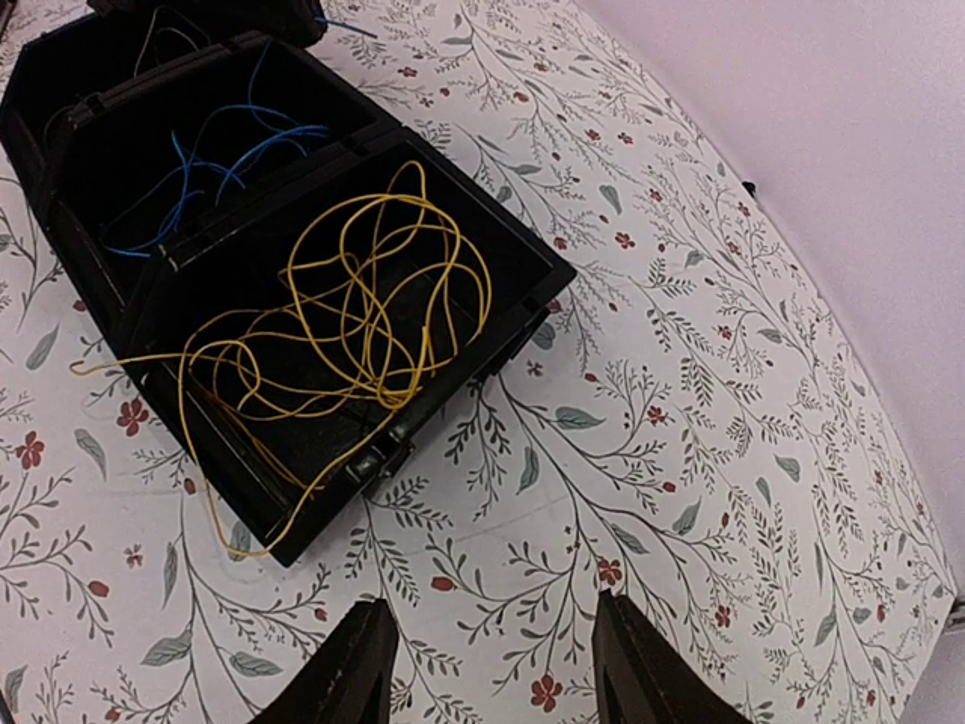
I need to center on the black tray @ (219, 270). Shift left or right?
left
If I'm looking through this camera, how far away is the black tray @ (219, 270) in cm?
19.9
